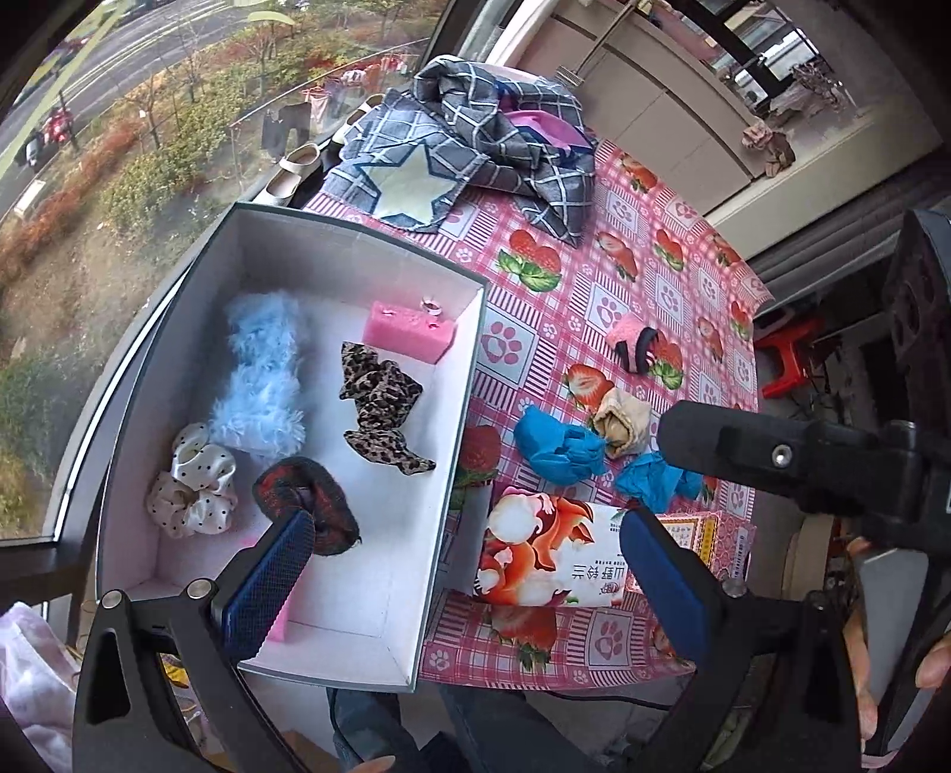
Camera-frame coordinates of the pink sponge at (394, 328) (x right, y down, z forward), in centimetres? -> -5.6, -6.0, 27.7
